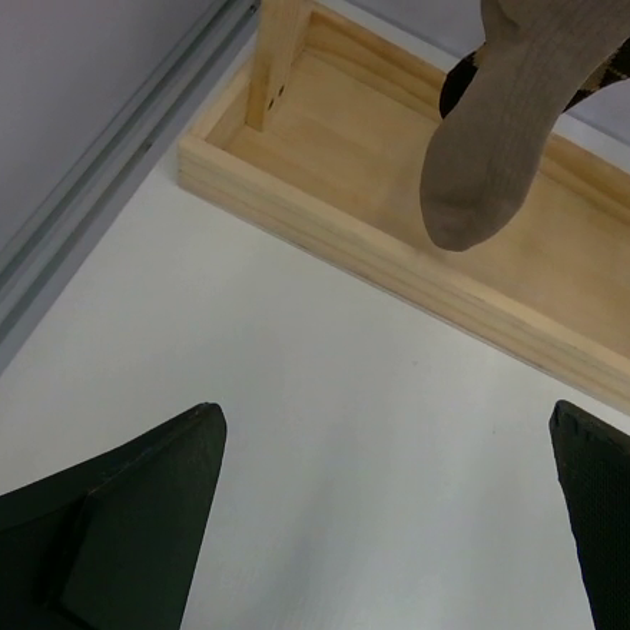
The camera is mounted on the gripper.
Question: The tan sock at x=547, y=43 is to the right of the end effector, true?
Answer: Yes.

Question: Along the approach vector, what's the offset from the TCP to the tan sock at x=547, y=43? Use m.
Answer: Around 0.231 metres forward.

